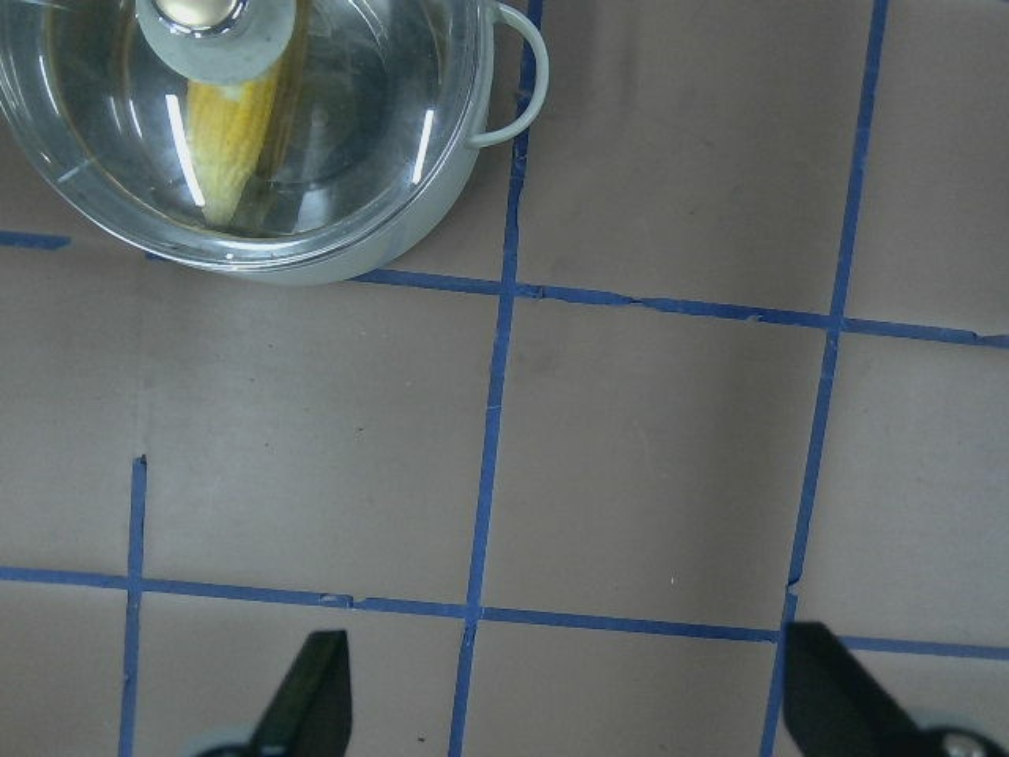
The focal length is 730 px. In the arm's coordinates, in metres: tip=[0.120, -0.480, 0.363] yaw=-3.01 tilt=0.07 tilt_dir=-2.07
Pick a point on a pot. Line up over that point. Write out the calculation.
Pot: pixel (394, 237)
Where the gripper would land: (506, 431)
Offset right in the picture ≈ -0.063 m
Offset up in the picture ≈ 0.124 m
Picture right, in the arm's axes = (cos(yaw), sin(yaw)) = (cos(-3.01), sin(-3.01)) = (-0.991, -0.131)
Picture up, in the arm's axes = (-sin(yaw), cos(yaw)) = (0.131, -0.991)
Move = offset right × picture right + offset up × picture up = -0.063 × (-0.991, -0.131) + 0.124 × (0.131, -0.991) = (0.079, -0.115) m
New position = tip + move = (0.120, -0.480) + (0.079, -0.115) = (0.199, -0.595) m
Length of the move = √(0.079² + (-0.115)²) = 0.140 m
Lined up before the move (within 0.02 m)? 0.140 ≥ 0.02, so no
